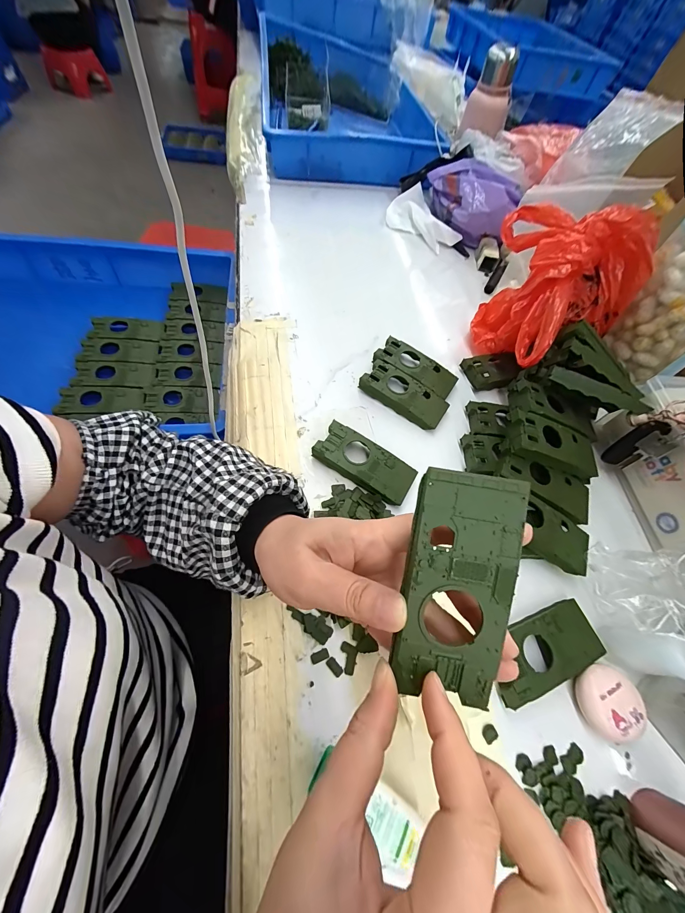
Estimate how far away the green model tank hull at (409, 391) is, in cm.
36.6
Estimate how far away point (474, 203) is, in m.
0.49
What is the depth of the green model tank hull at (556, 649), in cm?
25.4
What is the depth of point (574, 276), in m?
0.30
